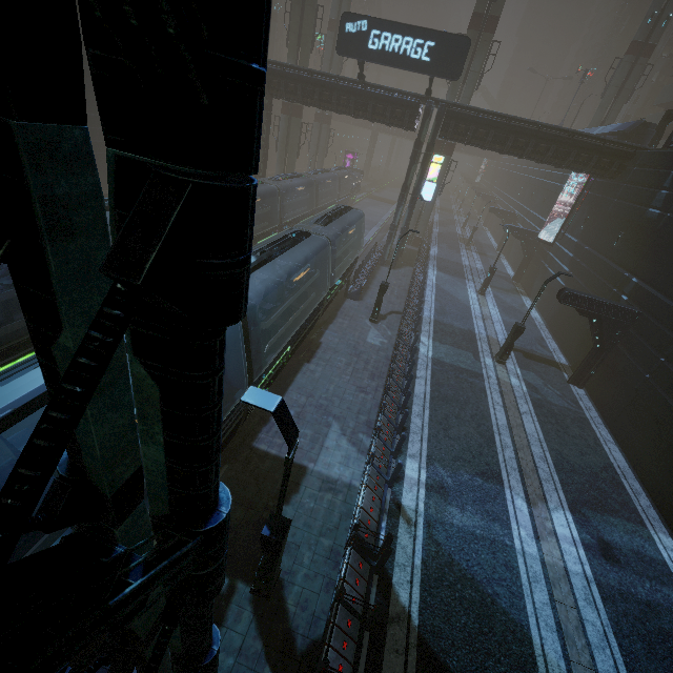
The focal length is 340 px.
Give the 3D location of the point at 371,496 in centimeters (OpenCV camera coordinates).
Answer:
(102, 467, 979)

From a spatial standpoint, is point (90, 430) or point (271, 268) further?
point (271, 268)

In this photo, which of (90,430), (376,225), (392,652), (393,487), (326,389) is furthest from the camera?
(376,225)

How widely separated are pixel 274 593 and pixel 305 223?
29.3 m

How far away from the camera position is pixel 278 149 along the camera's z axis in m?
36.2

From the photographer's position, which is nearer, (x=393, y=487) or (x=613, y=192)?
(x=393, y=487)

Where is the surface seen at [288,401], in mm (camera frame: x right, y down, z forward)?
(-1867, 2524, 13133)

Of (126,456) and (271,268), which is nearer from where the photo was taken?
(126,456)

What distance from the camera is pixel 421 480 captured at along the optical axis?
11336mm

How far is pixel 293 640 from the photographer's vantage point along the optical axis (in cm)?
718

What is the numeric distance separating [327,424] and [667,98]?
188 feet

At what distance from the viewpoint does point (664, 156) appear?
18328 mm

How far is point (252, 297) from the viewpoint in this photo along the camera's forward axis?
12773mm

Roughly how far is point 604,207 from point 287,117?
29.3 meters

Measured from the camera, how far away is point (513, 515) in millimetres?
10922

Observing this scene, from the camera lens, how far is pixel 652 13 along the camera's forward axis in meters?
31.6

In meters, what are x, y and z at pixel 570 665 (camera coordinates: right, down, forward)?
(5.47, 7.69, 7.87)

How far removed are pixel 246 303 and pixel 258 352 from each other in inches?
436

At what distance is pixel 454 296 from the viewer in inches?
1056

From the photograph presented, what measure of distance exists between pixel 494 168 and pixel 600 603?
78.6m

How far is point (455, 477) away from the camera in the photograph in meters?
11.7

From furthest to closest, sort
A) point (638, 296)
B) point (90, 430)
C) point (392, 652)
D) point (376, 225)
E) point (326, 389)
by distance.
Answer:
point (376, 225), point (638, 296), point (326, 389), point (392, 652), point (90, 430)

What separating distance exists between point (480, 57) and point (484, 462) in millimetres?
32893
